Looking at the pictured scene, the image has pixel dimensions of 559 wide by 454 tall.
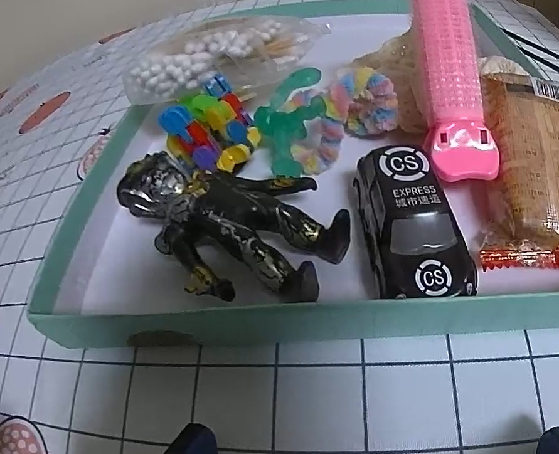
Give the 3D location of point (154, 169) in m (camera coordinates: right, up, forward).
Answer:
(-0.051, 0.025, 0.151)

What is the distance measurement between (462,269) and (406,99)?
0.318 ft

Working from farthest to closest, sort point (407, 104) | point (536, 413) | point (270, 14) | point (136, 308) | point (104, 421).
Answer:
point (270, 14) > point (407, 104) > point (136, 308) > point (104, 421) > point (536, 413)

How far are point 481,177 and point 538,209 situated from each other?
2.6 centimetres

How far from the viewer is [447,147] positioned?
0.442ft

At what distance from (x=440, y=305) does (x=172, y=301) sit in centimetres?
10.1

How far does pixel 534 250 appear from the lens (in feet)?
0.38

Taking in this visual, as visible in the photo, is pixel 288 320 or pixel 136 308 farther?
pixel 136 308

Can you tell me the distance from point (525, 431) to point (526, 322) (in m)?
0.04

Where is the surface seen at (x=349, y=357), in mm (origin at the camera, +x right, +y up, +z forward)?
(22, -43, 120)

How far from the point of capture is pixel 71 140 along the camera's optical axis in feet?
0.94

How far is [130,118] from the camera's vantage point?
21.0 cm

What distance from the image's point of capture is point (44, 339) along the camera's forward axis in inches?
6.16

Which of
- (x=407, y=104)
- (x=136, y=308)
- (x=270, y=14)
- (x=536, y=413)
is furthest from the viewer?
(x=270, y=14)

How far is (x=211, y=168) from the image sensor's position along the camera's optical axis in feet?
0.55

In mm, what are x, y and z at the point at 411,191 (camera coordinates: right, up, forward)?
(42, 13, 121)

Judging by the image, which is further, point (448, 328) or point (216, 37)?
point (216, 37)

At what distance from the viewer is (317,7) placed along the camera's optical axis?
0.981 ft

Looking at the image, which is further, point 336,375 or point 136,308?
point 136,308

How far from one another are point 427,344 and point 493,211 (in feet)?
0.20

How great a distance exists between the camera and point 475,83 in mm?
133

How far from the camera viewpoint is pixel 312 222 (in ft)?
0.46

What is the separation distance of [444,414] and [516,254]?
0.207ft
